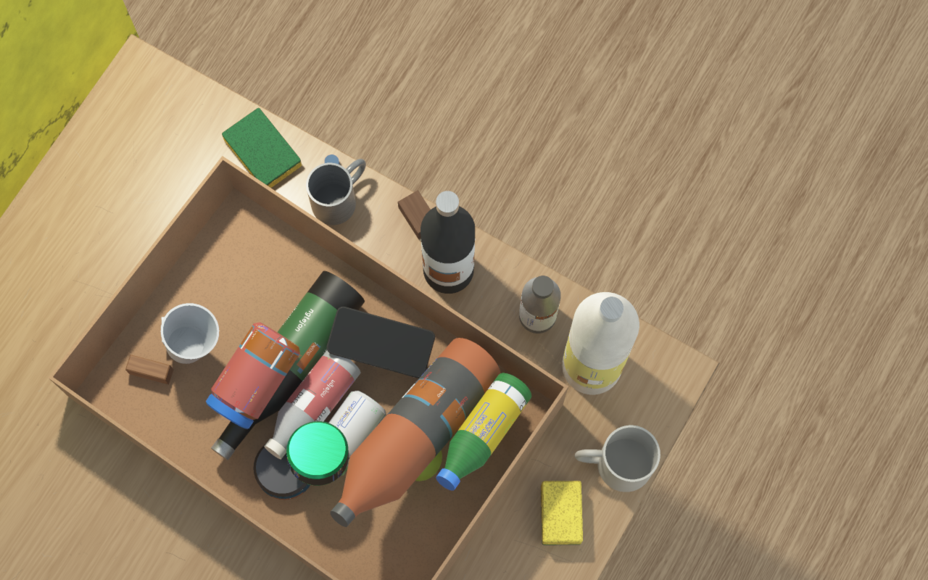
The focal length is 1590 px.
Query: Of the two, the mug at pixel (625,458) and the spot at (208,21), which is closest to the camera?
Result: The mug at pixel (625,458) and the spot at (208,21) differ in depth, and the closer of them is the mug at pixel (625,458).
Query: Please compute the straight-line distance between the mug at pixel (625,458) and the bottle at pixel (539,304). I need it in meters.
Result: The distance from the mug at pixel (625,458) to the bottle at pixel (539,304) is 0.26 m.
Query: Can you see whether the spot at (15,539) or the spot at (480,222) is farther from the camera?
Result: Depth comparison of the spot at (15,539) and the spot at (480,222): the farther is the spot at (480,222).
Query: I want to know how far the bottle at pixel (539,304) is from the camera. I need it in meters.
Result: The distance between the lens and the bottle at pixel (539,304) is 2.23 m.
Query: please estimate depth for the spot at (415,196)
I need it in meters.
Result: The spot at (415,196) has a depth from the camera of 2.37 m.
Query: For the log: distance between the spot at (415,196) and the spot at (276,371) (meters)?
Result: A string stretched from the spot at (415,196) to the spot at (276,371) would measure 0.37 m.
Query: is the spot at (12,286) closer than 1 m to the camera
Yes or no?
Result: No
